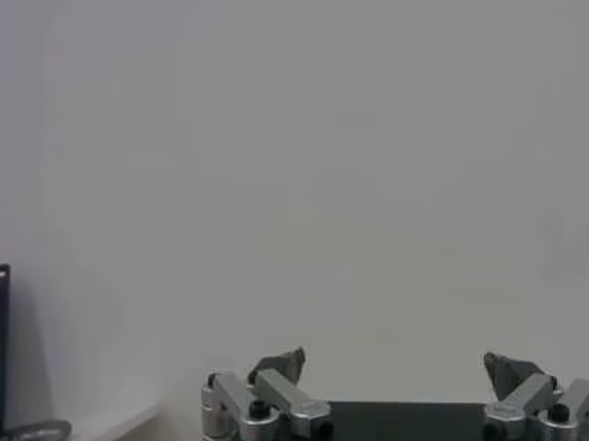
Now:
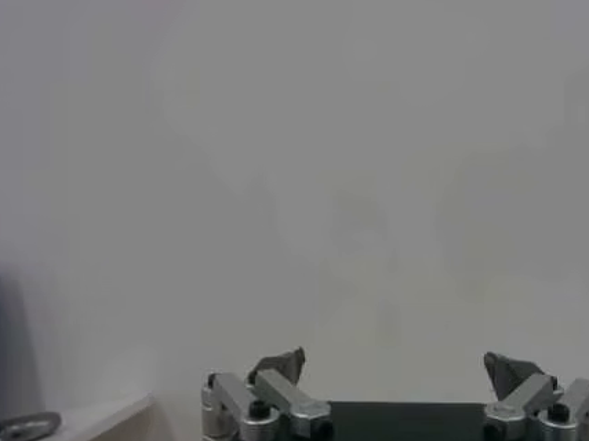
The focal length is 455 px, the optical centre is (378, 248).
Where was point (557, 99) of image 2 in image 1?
[562, 119]
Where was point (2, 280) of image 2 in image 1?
[16, 288]
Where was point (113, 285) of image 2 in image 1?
[124, 295]
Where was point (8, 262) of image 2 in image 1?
[21, 269]
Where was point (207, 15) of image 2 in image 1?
[219, 33]
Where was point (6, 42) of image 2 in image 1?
[24, 56]
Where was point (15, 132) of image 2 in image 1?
[31, 145]
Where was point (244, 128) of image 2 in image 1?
[254, 143]
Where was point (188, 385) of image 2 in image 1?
[191, 389]
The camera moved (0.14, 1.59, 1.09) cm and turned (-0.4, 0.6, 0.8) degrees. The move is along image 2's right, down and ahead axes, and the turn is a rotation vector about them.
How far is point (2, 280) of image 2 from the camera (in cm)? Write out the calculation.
Same point in image 1: (16, 288)
Lens distortion: too large to triangulate
Estimated depth ≈ 67.1 cm
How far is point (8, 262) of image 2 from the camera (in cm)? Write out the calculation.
Same point in image 1: (21, 269)
Lens distortion: small
With the camera's turn undone = (21, 269) rotated by (0.4, -0.6, -0.8) degrees = (14, 271)
Disparity in y = 271 − 262 = 9 px, too small to triangulate
Estimated depth ≈ 67.0 cm
